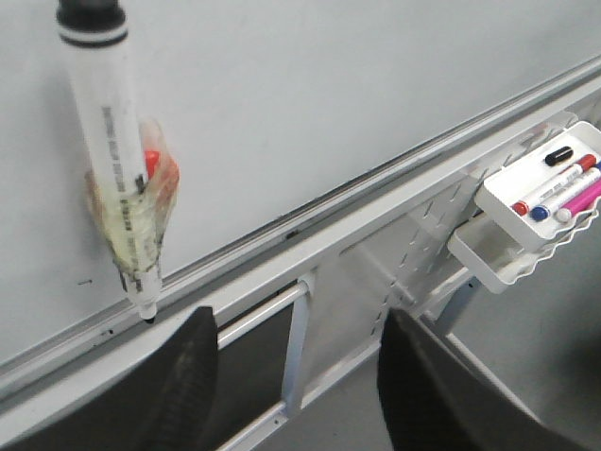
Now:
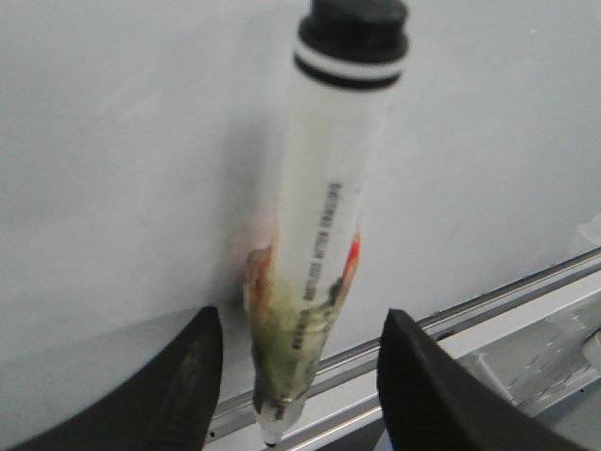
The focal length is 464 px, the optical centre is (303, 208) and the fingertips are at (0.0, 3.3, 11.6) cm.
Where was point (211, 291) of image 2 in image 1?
[69, 208]
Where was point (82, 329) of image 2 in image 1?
out of view
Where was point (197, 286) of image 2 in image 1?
[56, 204]
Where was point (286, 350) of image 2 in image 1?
[122, 233]
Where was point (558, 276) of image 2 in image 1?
[377, 178]
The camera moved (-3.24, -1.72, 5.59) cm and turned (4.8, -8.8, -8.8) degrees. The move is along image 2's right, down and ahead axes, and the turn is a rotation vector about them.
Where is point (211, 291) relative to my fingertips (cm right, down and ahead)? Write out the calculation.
Same point in image 1: (69, 208)
Lens distortion: small
Without the rotation = (69, 208) rotated by (-4.8, 8.8, 8.8) degrees = (152, 217)
Parallax in y = 217 − 291 = -74 px
Pixels from centre = 217 − 208 = 9 px
Depth = (focal length × move down − pixels from centre × move ahead) ÷ parallax = (464 × (-1.72) − 9 × 5.59) ÷ (-74) = (-798.08 − 50.31) ÷ (-74) = -848.39 ÷ (-74) = 11.5 cm
Right of the camera = (x − centre x) × depth ÷ focal length = (211 − 303) × 11.5 ÷ 464 = -2.3 cm
Down from the camera = (y − centre y) × depth ÷ focal length = (291 − 208) × 11.5 ÷ 464 = 2.1 cm
From the fingertips = (right, down, depth) − fingertips = (-2.3, 2.1, 11.5) − (0.0, 3.3, 11.6) = (-2.3, -1.2, -0.1) cm
Between the fingers? maybe
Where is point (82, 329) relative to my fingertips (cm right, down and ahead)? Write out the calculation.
Same point in image 1: out of view, so can't triangulate
Depth ≈ 10.7 cm
Right of the camera = (x − centre x) × depth ÷ focal length = (82 − 303) × 10.7 ÷ 464 = -5.1 cm
Down from the camera = (y − centre y) × depth ÷ focal length = (329 − 208) × 10.7 ÷ 464 = 2.8 cm
From the fingertips = (right, down, depth) − fingertips = (-5.1, 2.8, 10.7) − (0.0, 3.3, 11.6) = (-5.1, -0.5, -0.9) cm
Between the fingers? no
